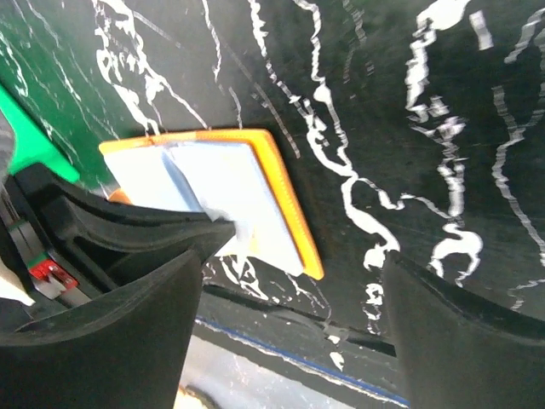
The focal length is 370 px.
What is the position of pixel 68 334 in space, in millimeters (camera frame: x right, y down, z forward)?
(-36, 23, 68)

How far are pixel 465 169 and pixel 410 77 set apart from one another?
4.2cm

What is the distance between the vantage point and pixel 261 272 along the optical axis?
289 mm

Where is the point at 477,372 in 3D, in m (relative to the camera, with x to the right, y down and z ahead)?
(0.040, 0.033, 0.068)

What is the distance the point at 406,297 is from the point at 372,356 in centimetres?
19.8

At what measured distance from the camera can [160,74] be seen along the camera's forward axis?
20.6cm

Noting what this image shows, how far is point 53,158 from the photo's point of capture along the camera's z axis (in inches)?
13.85

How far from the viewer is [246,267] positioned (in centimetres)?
29.9

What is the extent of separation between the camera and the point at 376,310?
0.769 feet

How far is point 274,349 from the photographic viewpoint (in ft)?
1.272

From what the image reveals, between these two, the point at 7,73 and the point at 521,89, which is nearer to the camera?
the point at 521,89

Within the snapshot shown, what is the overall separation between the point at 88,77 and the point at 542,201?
0.266 metres

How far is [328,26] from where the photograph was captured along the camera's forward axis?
5.32 inches

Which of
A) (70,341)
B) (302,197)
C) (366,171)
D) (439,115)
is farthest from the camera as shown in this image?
(302,197)

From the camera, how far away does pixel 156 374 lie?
10.1cm

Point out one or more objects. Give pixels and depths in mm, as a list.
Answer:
- holder [274,182]: 199 mm

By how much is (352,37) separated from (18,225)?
0.145 meters

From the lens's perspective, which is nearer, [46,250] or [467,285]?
[46,250]
